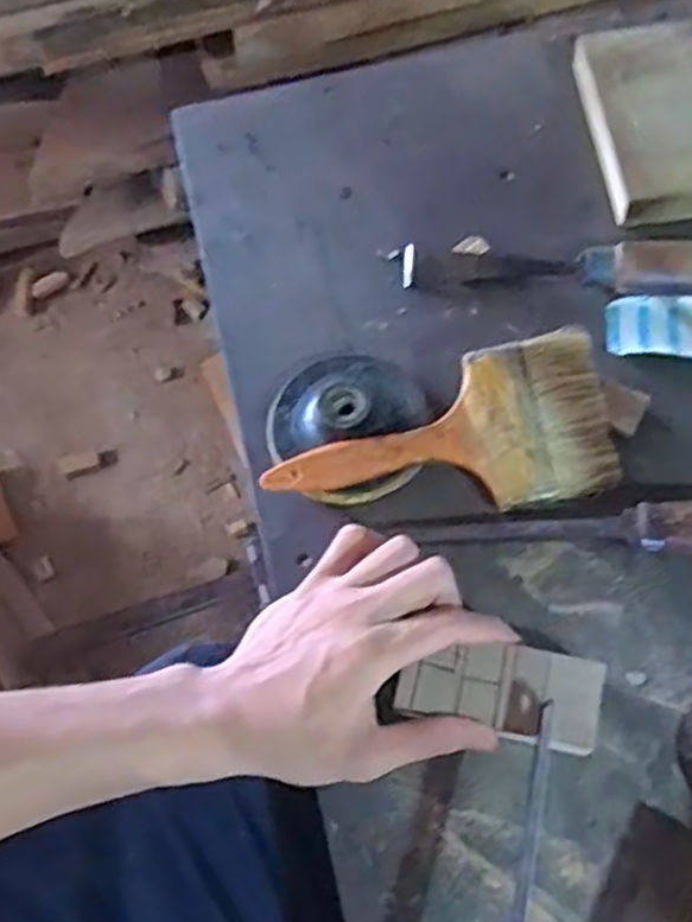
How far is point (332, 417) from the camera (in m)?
0.424
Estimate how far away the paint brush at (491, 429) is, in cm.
42.8
